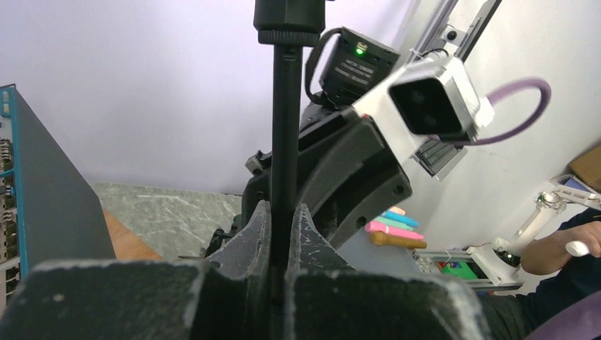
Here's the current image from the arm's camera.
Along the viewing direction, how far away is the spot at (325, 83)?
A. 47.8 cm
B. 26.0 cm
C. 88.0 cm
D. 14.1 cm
B
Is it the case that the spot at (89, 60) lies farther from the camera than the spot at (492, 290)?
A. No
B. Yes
A
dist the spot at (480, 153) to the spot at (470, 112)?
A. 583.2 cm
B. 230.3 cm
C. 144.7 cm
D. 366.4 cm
C
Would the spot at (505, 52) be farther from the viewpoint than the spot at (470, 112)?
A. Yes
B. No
A
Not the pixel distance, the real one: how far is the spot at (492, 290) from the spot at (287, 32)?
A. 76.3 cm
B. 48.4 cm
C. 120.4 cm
C
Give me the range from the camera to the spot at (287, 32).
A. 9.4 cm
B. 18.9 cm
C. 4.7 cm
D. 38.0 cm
A
